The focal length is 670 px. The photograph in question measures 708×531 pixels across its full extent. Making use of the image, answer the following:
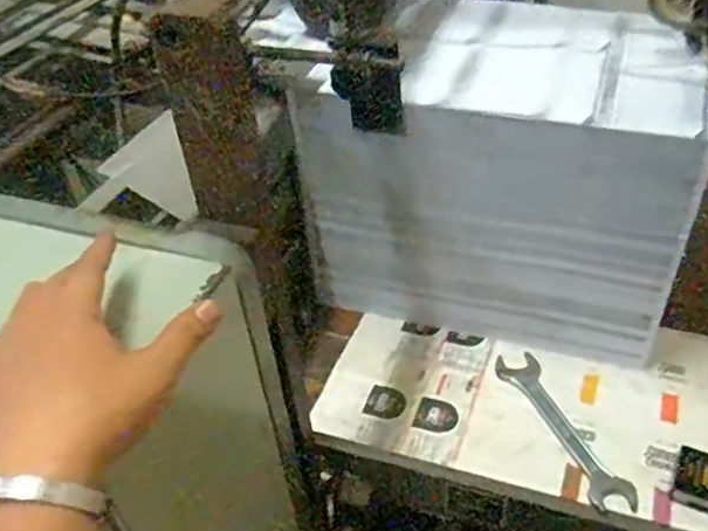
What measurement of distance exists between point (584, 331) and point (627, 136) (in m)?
0.28

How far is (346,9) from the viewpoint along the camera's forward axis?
729 millimetres

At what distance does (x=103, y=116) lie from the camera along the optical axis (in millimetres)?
804

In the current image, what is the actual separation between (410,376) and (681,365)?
33.8cm

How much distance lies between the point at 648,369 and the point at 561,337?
111 mm

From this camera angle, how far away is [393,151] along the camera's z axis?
2.423 ft

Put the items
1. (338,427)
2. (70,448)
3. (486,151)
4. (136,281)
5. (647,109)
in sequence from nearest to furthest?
1. (70,448)
2. (136,281)
3. (647,109)
4. (486,151)
5. (338,427)

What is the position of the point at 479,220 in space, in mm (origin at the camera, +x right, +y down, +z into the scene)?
(147, -52, 770)

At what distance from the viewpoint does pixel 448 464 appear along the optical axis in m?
0.73

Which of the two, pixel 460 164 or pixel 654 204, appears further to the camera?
pixel 460 164

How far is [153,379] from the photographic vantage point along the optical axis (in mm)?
379

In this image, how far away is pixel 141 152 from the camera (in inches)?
24.11

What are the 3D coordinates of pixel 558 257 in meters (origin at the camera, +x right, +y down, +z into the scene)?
(0.238, -0.008, 0.762)

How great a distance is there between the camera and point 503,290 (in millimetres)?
813

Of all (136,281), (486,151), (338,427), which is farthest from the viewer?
(338,427)

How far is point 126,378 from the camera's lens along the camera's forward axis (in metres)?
0.37

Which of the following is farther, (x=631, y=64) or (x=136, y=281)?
(x=631, y=64)

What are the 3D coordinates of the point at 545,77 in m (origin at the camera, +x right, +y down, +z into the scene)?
(0.207, -0.201, 0.715)

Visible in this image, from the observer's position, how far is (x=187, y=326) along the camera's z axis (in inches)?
16.00

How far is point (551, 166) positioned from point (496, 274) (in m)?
0.16

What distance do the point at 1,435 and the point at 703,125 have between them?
2.064ft

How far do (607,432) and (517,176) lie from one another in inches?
12.27

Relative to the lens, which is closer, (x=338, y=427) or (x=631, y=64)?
(x=631, y=64)
